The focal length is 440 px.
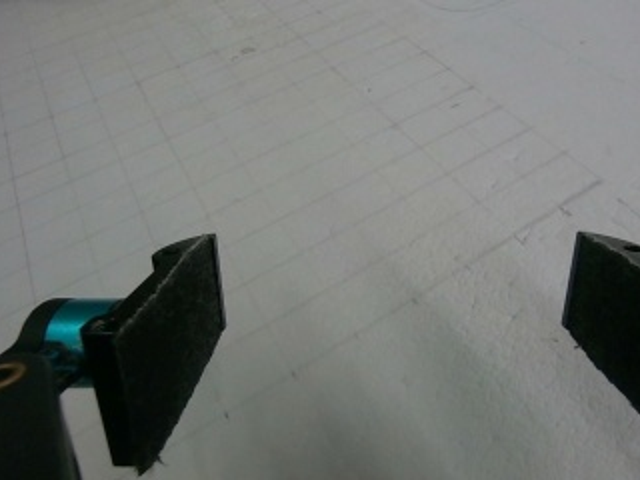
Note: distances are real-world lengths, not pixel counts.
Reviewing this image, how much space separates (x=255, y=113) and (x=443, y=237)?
0.117 m

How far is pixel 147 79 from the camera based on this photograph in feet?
0.827

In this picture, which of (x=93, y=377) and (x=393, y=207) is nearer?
(x=93, y=377)

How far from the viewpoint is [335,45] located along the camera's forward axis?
0.819 ft

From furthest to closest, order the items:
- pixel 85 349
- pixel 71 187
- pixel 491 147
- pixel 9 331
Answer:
pixel 71 187 → pixel 491 147 → pixel 9 331 → pixel 85 349

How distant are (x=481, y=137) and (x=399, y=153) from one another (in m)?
0.038

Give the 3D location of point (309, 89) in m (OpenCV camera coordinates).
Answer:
(-0.005, -0.079, 0.227)

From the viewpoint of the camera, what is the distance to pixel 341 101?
21.8cm

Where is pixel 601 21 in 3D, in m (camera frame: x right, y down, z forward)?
(0.157, -0.123, 0.232)

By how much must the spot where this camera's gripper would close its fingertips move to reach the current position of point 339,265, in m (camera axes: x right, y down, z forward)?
(-0.009, 0.003, 0.051)

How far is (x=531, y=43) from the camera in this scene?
0.227m

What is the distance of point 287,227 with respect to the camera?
0.579 feet

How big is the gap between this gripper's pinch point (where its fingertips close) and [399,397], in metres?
0.047

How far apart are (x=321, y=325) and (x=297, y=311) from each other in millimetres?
10

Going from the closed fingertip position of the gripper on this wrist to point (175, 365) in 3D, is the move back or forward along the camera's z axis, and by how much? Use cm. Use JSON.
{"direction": "back", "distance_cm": 3.1}

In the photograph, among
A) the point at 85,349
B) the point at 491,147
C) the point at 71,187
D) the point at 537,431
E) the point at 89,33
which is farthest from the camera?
the point at 89,33

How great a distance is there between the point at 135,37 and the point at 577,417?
1.013 feet

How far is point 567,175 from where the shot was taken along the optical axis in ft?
0.566

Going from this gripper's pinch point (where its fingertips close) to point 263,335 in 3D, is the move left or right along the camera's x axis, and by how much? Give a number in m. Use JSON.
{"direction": "left", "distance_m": 0.035}

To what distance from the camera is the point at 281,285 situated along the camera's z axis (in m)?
0.161

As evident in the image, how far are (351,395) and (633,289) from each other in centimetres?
8.5

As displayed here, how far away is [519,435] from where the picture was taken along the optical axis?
121 mm

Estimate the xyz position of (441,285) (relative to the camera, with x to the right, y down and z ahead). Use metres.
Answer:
(0.043, 0.016, 0.152)

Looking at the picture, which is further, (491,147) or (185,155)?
(185,155)

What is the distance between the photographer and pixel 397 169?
0.187 metres

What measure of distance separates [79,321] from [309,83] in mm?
187
